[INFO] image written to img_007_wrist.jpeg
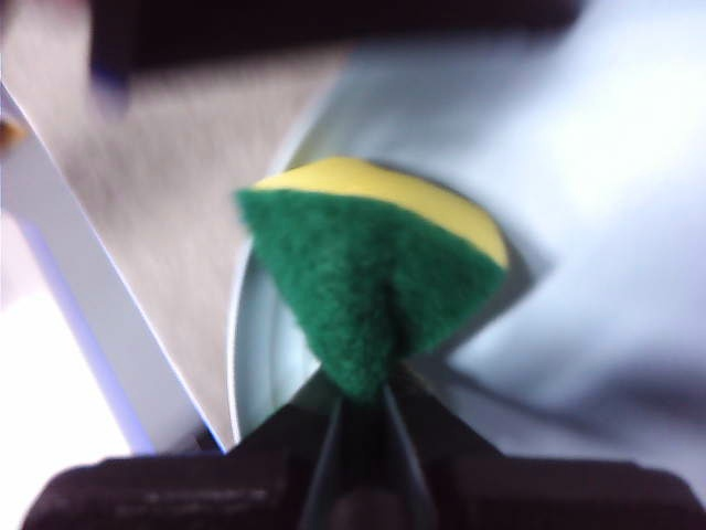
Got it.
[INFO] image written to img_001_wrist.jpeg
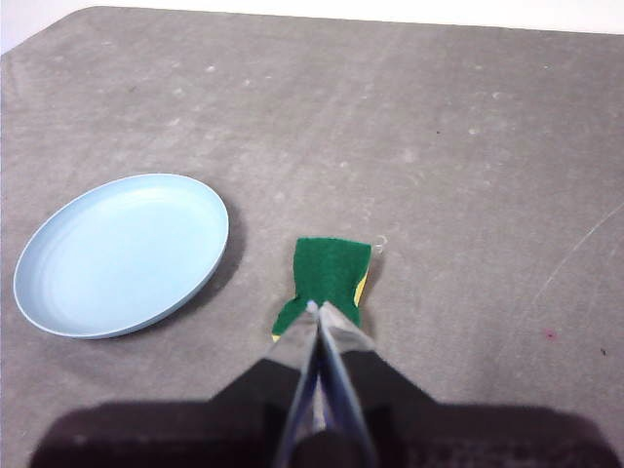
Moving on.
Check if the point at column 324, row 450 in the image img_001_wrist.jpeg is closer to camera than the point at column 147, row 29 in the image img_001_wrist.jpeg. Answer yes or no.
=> yes
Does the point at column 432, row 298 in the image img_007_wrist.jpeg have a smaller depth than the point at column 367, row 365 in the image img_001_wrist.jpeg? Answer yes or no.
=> no
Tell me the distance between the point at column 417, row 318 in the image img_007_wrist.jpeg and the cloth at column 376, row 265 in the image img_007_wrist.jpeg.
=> around 18 millimetres
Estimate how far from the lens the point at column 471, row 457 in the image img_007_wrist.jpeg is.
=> around 59 millimetres
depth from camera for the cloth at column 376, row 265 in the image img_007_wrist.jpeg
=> around 121 millimetres
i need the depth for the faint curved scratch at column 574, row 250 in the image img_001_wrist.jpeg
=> around 397 millimetres
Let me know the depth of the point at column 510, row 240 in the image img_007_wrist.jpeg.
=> around 150 millimetres
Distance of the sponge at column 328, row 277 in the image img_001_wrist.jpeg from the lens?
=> around 360 millimetres
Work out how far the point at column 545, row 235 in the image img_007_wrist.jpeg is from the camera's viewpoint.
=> around 146 millimetres
